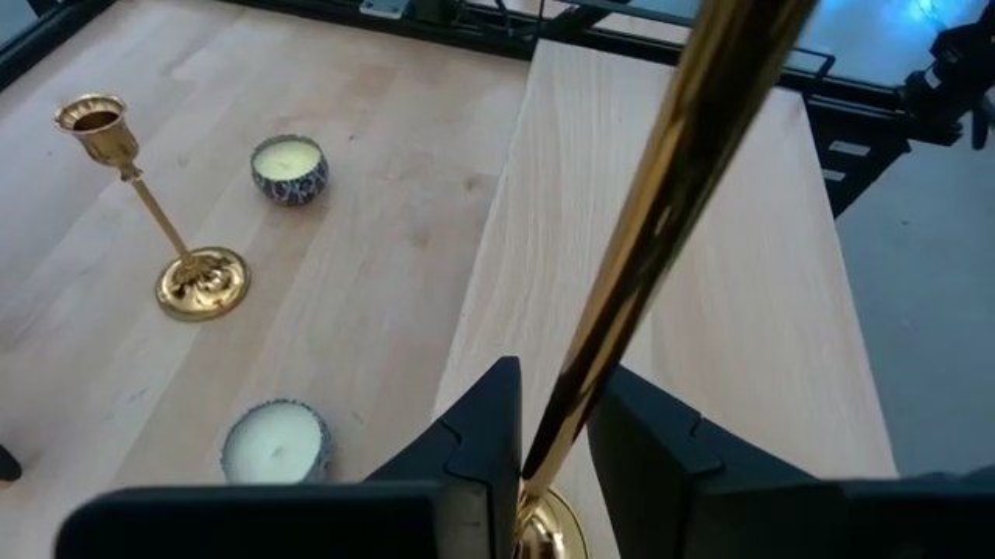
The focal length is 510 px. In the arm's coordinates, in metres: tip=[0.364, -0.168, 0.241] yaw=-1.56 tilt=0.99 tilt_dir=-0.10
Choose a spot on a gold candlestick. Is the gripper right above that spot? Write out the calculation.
Gold candlestick: pixel (653, 233)
Where the gripper would land: (453, 550)
Error right in the image ≈ -0.003 m
Error up in the image ≈ -0.013 m, ignoring height (the point only appears above the landing spot because of the viewpoint)
Image right, in the arm's axes = (cos(yaw), sin(yaw)) = (cos(-1.56), sin(-1.56)) = (0.011, -1.000)
Image up, in the arm's axes = (-sin(yaw), cos(yaw)) = (1.000, 0.011)
Move = error right × image right + error up × image up = -0.003 × (0.011, -1.000) + (-0.013) × (1.000, 0.011) = (-0.013, 0.003) m
Goal = tip + move = (0.364, -0.168) + (-0.013, 0.003) = (0.351, -0.165) m
Distance to move = √((-0.013)² + 0.003²) = 0.013 m
Lined up (within 0.02 m)? 0.013 < 0.02, so yes
